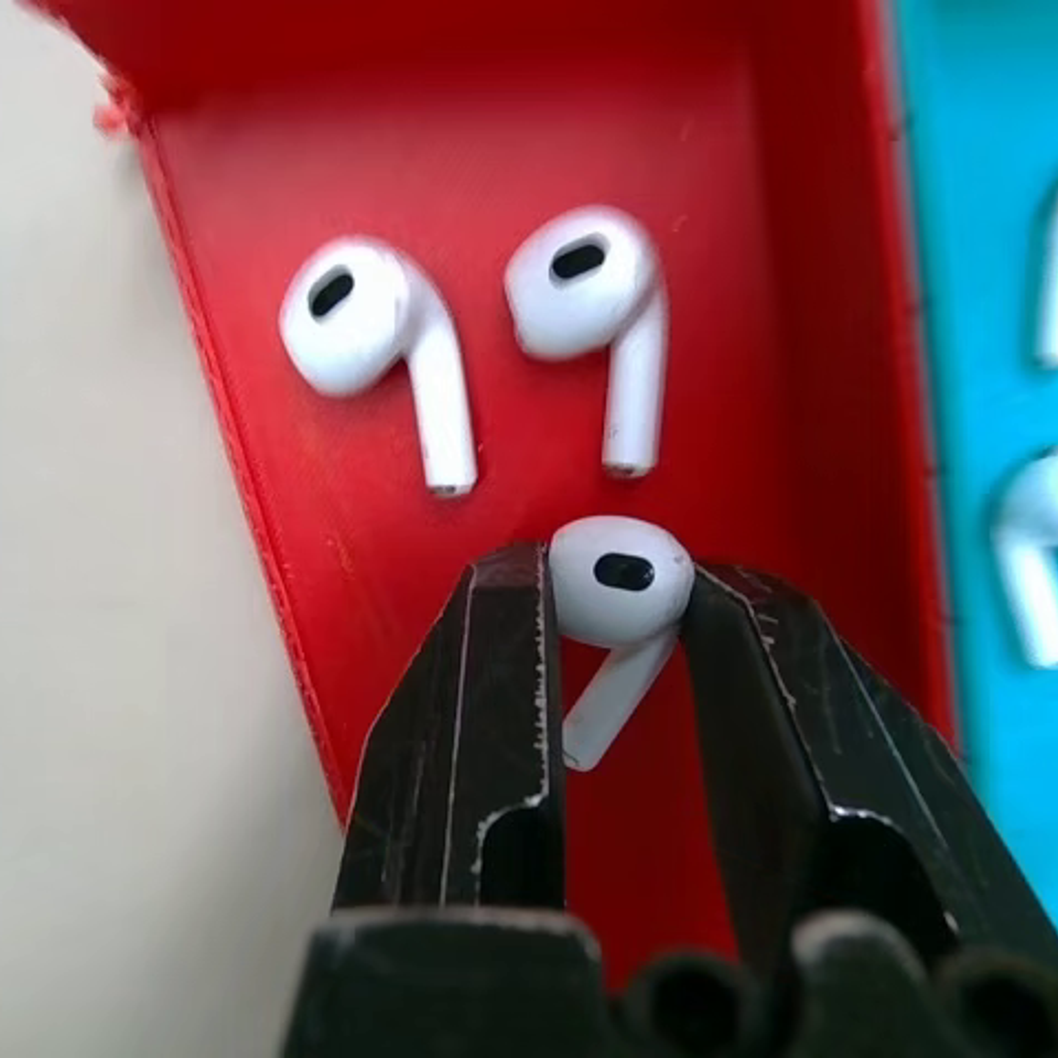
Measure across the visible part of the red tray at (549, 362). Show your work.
True size ≈ 7.8 cm
Endpoints: (219, 402), (913, 319)
Apparent size = √((913 − 219)² + (402 − 319)²) = 699 px
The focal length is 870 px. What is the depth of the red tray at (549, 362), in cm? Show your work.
Depth = focal length × true size / apparent size = 870 × 7.8 / 699 = 9.7 cm
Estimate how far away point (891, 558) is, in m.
0.094
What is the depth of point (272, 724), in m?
0.115
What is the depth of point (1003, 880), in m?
0.058
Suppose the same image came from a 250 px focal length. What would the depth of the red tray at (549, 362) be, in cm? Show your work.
Depth = focal length × true size / apparent size = 250 × 7.8 / 699 = 2.8 cm
